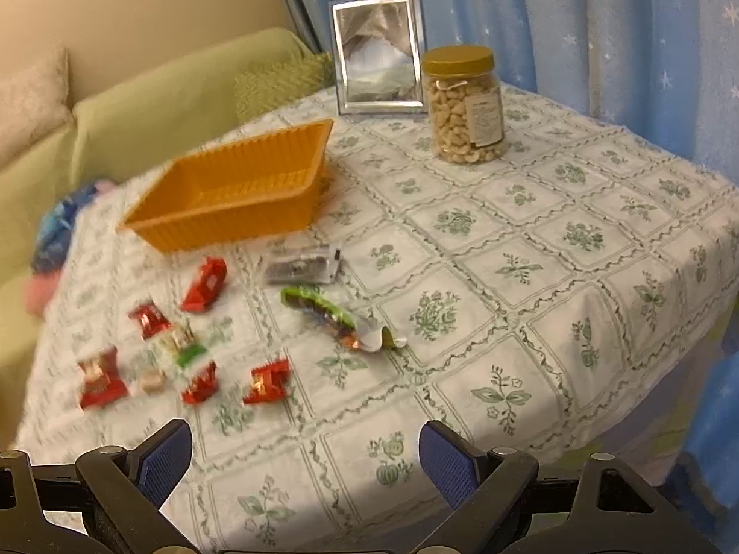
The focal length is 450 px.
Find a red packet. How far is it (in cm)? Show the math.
Pixel: (208, 284)
Endpoints: (193, 312), (221, 258)
Size in pixels = sqrt((221 - 193)**2 + (312 - 258)**2) = 61 px
Real size ~ 6.4 cm
Distance from the camera = focal length * real size / size in pixels = 450 * 6.4 / 61 = 47.2 cm
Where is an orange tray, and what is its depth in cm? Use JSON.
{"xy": [208, 213], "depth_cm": 49.9}
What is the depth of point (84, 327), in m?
0.52
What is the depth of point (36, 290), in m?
1.25
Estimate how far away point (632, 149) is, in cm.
45.8
